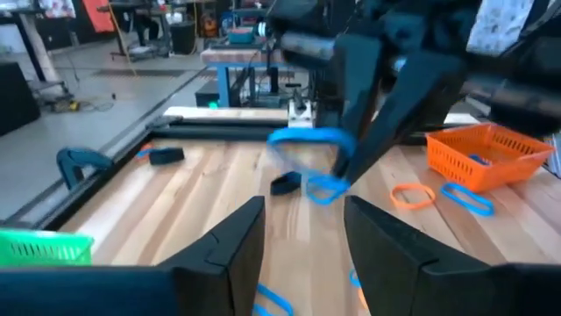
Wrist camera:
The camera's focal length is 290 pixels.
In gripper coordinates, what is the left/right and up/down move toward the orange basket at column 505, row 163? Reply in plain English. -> The alignment correction needed for the orange basket at column 505, row 163 in the tool frame is 0.302 meters to the right and 0.084 meters down.
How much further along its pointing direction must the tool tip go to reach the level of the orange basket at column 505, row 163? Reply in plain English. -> The fingertips would come level with the orange basket at column 505, row 163 after a forward move of 0.274 meters.
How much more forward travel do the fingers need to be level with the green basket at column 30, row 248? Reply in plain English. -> Looking down the gripper's axis, the fingertips are behind the green basket at column 30, row 248 by 0.135 meters.
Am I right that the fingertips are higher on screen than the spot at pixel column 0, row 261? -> Yes.
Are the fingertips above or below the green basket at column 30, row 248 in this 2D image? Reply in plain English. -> The fingertips appear above the green basket at column 30, row 248 in the 2D image.
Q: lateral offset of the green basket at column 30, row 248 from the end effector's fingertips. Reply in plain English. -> The off-center distance of the green basket at column 30, row 248 from the gripper centerline is 0.261 meters to the left.
